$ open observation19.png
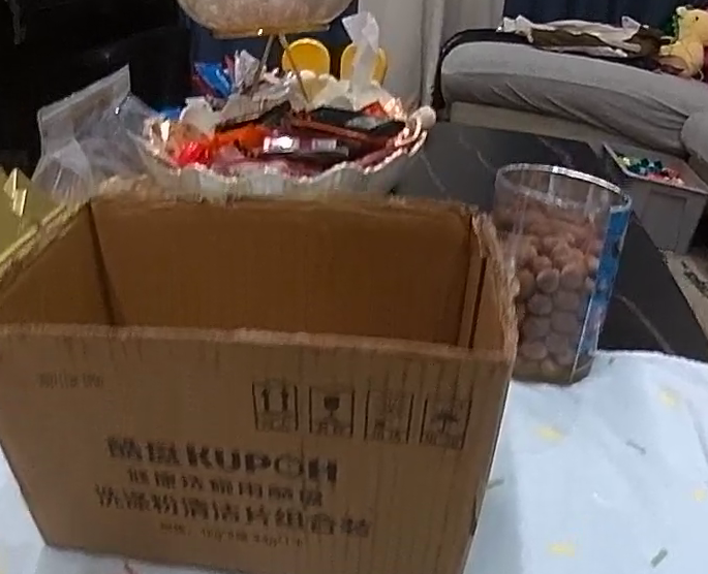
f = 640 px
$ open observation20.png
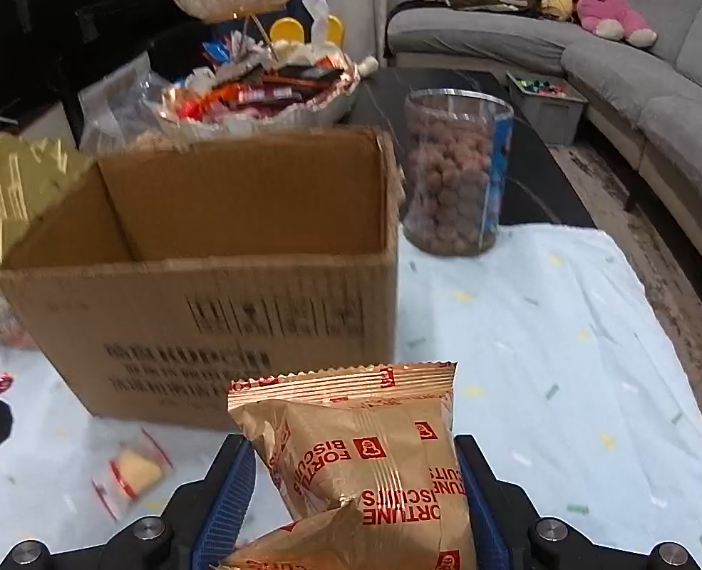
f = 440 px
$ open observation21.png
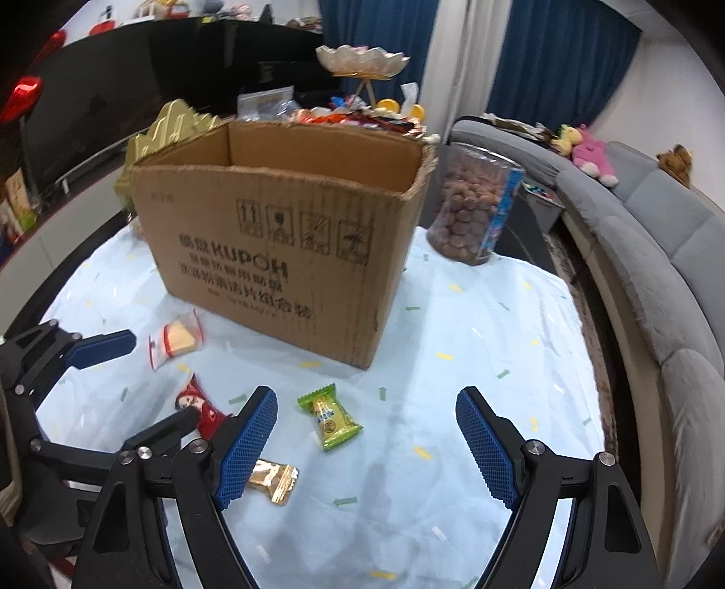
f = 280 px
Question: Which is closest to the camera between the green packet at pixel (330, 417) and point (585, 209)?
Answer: the green packet at pixel (330, 417)

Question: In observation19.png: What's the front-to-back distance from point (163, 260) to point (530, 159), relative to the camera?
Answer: 0.588 metres

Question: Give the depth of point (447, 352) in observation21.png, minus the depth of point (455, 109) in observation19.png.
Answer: -1.698 metres

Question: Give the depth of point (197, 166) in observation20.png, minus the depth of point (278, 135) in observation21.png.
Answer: 0.067 metres

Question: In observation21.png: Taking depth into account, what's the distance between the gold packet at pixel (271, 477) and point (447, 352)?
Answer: 0.181 metres

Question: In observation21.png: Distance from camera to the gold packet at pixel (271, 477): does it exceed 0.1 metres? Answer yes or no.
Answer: yes

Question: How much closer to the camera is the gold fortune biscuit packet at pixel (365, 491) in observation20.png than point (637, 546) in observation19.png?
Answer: 0.235 metres

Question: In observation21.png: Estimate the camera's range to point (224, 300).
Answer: 0.216 metres

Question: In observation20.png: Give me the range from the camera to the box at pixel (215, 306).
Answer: 0.197 metres

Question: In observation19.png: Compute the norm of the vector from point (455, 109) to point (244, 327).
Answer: 1.703 metres

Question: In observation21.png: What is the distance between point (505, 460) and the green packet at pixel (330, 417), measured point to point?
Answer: 0.137 metres

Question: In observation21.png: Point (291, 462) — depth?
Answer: 0.169 metres

